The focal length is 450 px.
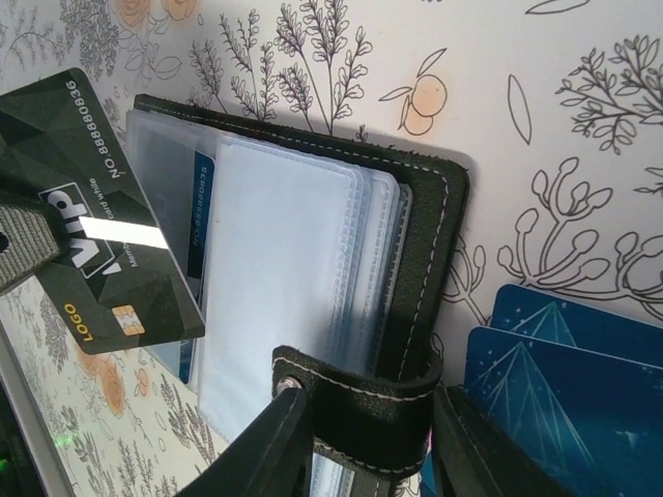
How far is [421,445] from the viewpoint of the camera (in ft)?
0.302

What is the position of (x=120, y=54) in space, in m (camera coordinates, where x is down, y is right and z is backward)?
(-0.087, -0.094, -0.207)

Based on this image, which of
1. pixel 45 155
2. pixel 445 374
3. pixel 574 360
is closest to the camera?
pixel 574 360

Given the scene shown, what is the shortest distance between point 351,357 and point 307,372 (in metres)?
0.013

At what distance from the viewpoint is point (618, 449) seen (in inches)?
2.85

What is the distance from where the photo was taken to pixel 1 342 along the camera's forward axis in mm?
436

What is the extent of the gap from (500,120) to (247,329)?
0.090m

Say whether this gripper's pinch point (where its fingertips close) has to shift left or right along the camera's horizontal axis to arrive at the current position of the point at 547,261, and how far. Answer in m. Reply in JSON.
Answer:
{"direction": "right", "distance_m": 0.032}

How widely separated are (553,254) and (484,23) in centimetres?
4.8

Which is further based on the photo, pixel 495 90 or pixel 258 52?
pixel 258 52

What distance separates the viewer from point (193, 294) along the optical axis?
0.515ft

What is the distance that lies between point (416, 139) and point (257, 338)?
2.81 inches

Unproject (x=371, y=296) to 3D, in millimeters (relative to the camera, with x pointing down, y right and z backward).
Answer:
(11, 9, -102)

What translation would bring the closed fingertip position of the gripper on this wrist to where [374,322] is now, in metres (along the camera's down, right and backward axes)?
(-0.018, 0.000, -0.008)

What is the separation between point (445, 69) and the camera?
9.4cm

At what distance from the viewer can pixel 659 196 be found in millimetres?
69

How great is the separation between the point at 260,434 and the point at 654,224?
7.3cm

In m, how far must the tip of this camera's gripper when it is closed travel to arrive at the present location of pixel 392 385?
0.009

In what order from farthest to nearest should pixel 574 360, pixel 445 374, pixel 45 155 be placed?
pixel 45 155 → pixel 445 374 → pixel 574 360

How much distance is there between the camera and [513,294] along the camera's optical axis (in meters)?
0.085

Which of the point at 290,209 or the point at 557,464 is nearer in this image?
the point at 557,464

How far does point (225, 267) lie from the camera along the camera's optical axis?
0.138 m

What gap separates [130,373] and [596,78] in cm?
23.2

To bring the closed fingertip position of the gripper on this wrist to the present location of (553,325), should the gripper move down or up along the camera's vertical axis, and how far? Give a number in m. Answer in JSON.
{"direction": "up", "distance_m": 0.020}

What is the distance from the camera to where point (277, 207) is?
118mm

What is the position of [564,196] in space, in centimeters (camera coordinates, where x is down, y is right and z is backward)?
(-1.0, 4.3, -7.9)

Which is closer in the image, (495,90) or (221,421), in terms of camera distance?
(495,90)
